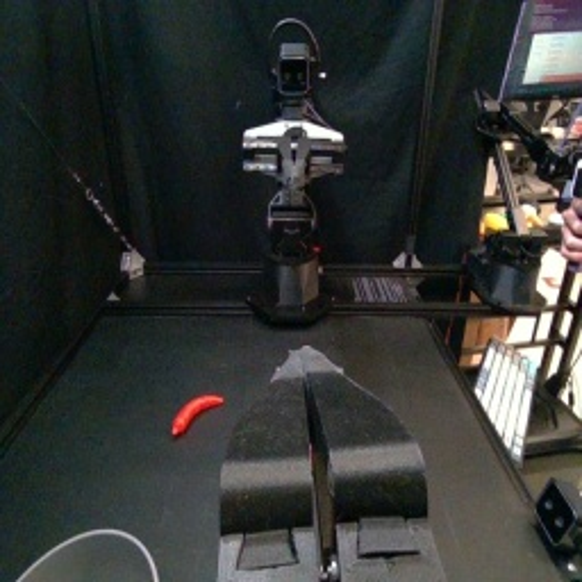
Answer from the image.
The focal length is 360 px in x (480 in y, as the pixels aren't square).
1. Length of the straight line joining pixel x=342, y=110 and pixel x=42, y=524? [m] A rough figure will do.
0.95 meters
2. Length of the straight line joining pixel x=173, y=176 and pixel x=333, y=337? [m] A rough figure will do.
0.61 meters
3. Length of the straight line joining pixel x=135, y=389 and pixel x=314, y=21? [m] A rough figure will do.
0.81 meters
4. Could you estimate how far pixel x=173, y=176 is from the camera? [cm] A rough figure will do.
106 centimeters
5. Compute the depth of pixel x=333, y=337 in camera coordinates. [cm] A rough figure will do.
82 centimeters
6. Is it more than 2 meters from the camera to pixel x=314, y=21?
nope
